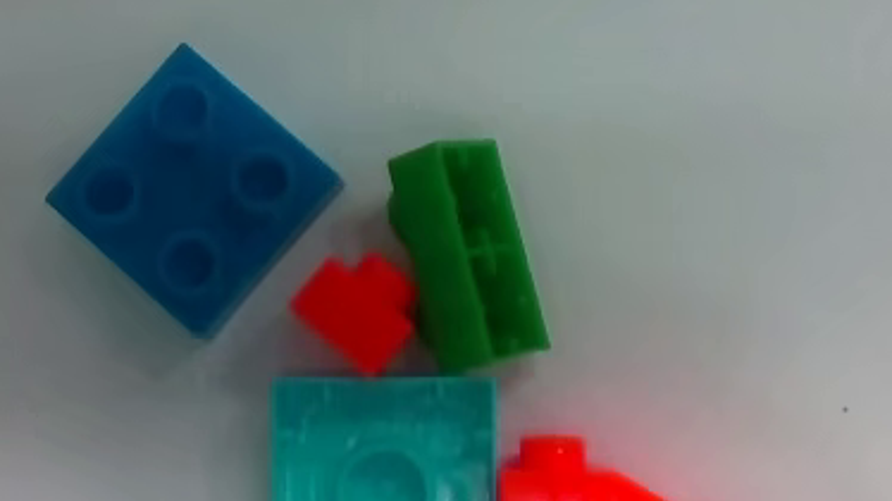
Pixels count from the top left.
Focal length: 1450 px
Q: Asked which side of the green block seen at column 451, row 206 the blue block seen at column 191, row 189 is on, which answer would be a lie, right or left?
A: right
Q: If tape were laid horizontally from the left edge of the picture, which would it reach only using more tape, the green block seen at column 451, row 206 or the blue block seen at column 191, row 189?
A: the green block
